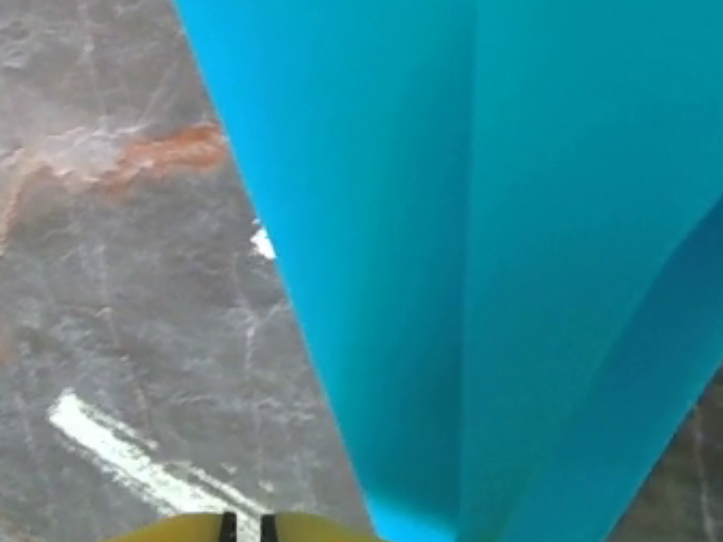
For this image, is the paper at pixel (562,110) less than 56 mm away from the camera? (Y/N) N
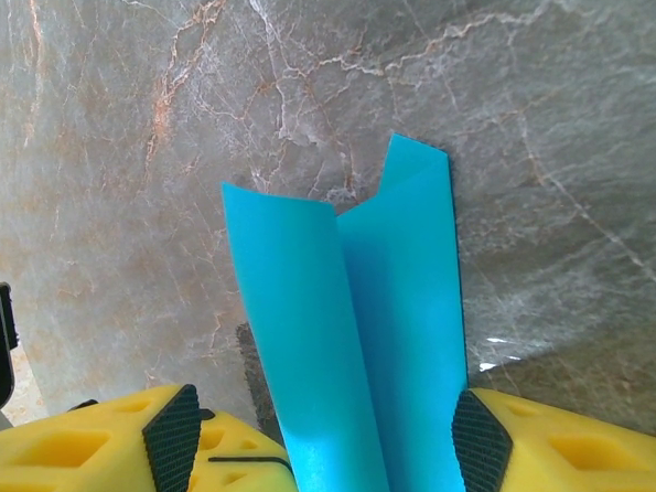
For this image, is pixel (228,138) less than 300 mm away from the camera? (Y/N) Y
